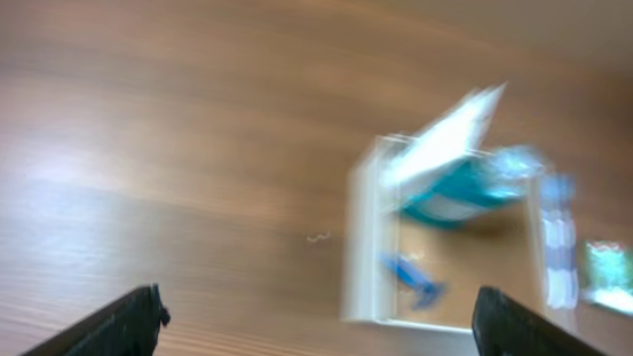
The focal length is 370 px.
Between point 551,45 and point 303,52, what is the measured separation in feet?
1.38

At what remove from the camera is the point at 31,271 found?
371 millimetres

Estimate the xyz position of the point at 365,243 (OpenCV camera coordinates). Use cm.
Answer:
(5.7, 7.5, 42.8)

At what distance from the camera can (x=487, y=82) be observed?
1.913 feet

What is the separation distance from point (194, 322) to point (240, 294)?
0.05 metres

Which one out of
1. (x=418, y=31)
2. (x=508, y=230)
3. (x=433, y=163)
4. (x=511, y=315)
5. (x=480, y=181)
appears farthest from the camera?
(x=418, y=31)

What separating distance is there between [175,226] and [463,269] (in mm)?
349

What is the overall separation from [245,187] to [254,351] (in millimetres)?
181

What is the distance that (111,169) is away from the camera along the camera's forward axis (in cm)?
42.1

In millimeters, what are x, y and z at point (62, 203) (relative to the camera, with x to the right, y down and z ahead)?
(-273, 27, 398)

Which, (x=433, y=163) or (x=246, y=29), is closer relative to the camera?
(x=433, y=163)

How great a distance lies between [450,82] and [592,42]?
255 millimetres

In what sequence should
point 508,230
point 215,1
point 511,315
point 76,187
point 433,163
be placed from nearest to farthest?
point 511,315
point 433,163
point 76,187
point 508,230
point 215,1

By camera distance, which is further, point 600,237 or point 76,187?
point 600,237

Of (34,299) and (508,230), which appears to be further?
(508,230)

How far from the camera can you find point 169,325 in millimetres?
379

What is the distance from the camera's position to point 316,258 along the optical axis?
433mm

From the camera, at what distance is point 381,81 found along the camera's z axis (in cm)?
54.2

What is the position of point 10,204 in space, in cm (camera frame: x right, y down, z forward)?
(-32.0, 2.7, 38.8)

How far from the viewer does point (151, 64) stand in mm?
478

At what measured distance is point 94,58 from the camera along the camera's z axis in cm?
46.5

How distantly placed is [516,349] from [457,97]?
53.8 centimetres

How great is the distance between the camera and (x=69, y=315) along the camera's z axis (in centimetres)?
36.5
